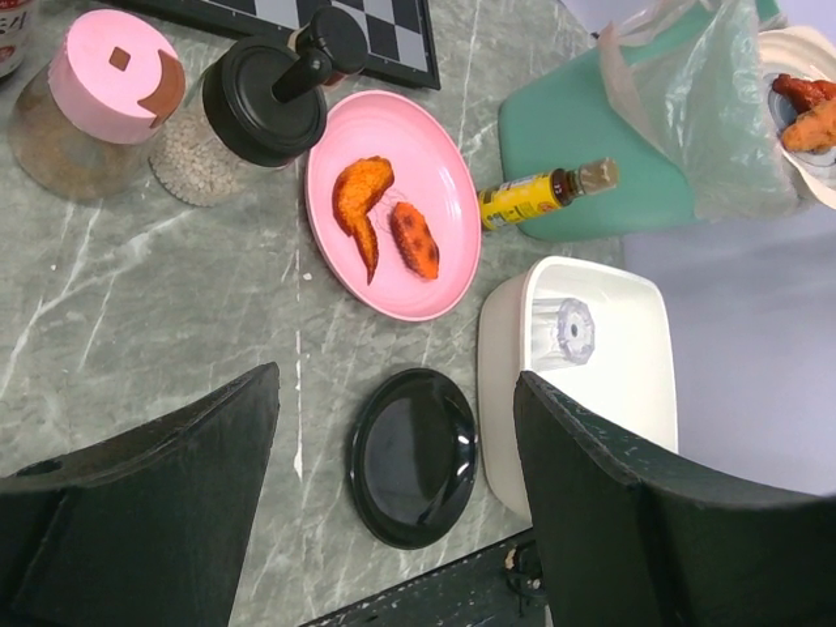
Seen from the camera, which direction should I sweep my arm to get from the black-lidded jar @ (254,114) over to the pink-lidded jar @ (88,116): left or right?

left

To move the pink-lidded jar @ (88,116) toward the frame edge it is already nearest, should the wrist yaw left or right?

right

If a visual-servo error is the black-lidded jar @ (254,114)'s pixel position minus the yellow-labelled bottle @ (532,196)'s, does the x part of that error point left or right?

left

